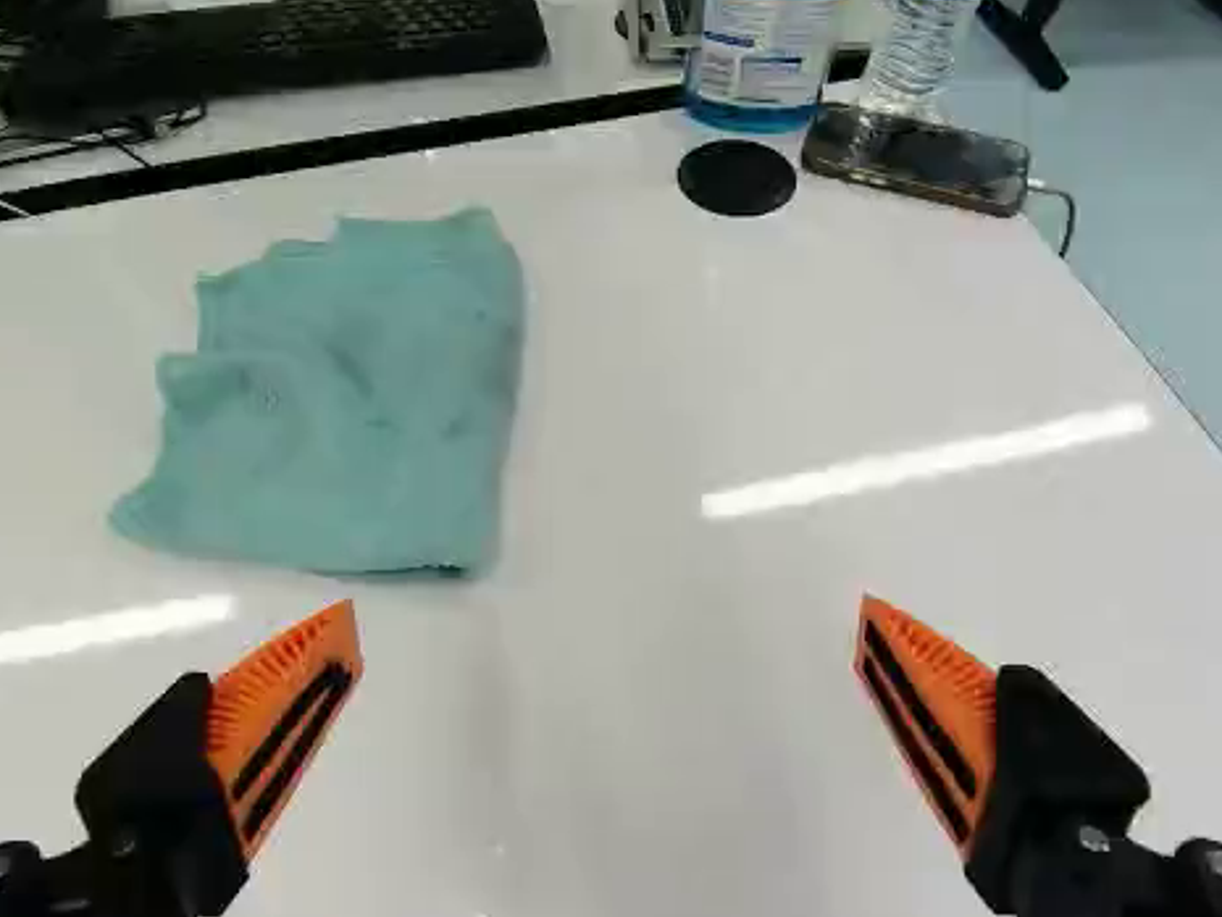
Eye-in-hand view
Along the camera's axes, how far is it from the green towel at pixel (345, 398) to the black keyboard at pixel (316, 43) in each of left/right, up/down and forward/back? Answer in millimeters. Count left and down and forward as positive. +91, -314, +160
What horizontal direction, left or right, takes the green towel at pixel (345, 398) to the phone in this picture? right
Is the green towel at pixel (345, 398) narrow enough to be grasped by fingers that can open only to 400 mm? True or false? True
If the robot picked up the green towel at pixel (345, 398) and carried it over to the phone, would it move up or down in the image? up
